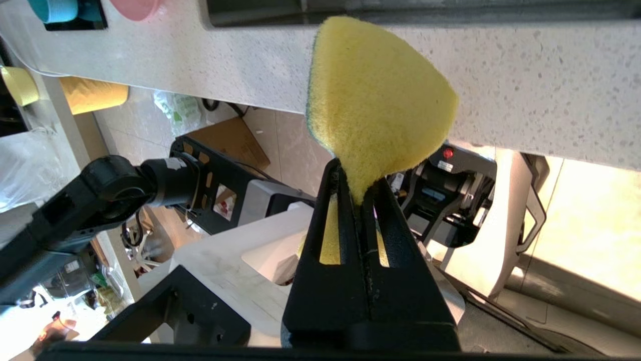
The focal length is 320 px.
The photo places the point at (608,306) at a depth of 1041 mm.
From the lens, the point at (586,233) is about 1017 mm away.
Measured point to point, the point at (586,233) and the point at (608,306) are 259 mm apart.
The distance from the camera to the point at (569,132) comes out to 251 mm.
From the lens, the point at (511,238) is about 949 mm away.
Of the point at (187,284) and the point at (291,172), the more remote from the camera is the point at (291,172).
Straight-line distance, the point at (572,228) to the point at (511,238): 264 mm.
